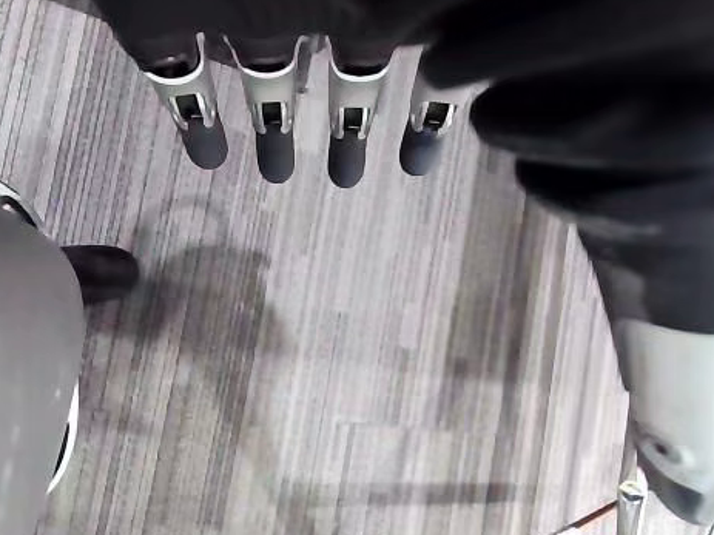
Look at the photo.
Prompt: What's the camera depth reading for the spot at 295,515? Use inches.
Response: 25 inches

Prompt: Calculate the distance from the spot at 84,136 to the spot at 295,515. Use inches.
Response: 22 inches

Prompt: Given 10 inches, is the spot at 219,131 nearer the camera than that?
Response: yes

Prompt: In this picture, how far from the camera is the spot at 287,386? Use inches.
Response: 25 inches

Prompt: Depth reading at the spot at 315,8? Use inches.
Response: 3 inches

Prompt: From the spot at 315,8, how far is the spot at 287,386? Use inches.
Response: 24 inches

